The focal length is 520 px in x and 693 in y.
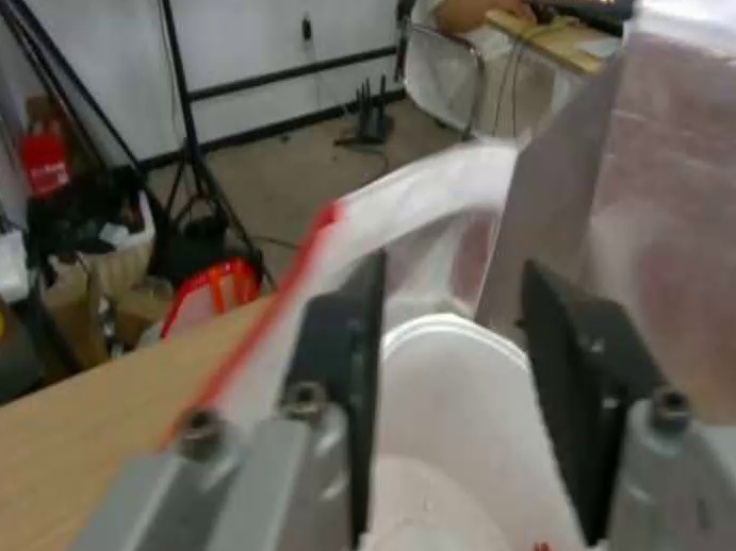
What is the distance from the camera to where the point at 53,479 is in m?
0.498

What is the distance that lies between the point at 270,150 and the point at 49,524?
8.600ft

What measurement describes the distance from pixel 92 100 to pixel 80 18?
13.02 inches

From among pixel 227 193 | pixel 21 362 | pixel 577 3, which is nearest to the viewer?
pixel 21 362

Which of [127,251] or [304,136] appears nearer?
[127,251]

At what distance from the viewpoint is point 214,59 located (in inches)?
109.42

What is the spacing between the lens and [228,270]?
1587mm

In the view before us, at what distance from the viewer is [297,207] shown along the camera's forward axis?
253.7 centimetres

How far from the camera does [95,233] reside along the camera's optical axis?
2.010 m

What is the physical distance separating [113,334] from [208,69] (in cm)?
144.2

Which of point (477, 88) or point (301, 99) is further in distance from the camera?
point (301, 99)

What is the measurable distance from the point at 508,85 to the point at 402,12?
1.921 feet

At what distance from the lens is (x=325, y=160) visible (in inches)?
113.23

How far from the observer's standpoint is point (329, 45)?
301.4 cm

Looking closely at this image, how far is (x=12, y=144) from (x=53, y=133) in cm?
23.2

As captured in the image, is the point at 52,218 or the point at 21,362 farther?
the point at 52,218

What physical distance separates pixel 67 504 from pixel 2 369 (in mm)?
424

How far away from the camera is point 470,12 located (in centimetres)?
162.7

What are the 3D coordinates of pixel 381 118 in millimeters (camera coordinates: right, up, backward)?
(91, 698, -3117)

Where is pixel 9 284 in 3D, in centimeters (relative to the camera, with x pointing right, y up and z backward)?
(-65.4, -1.4, -100.0)

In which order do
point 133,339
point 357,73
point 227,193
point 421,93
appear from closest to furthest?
point 133,339 → point 421,93 → point 227,193 → point 357,73

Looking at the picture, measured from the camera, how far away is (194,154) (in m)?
2.118

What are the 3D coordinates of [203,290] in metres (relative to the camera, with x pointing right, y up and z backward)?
(-0.466, -0.035, -1.532)
